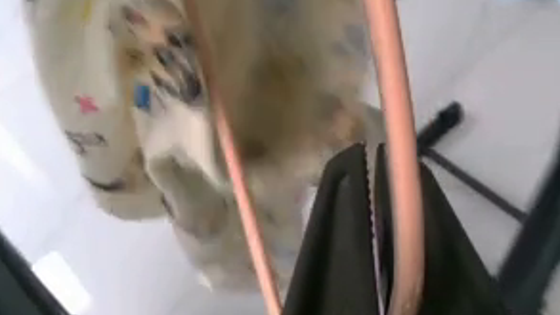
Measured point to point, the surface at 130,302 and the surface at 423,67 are 0.8 m apart.
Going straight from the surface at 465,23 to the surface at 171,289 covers 0.9 m.
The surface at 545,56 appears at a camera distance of 1.4 m.
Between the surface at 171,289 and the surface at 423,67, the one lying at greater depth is the surface at 423,67.
